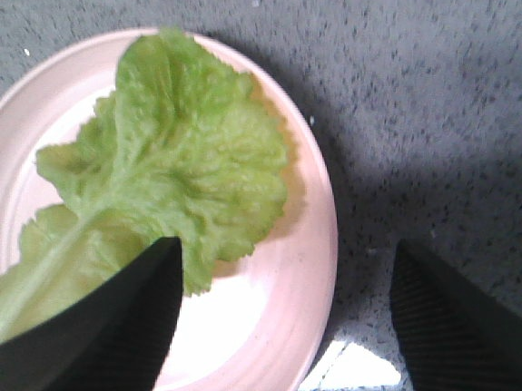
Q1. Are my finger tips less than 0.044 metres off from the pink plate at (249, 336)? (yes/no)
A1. no

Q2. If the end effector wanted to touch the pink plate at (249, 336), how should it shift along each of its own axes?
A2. left 0.017 metres / down 0.069 metres / forward 0.052 metres

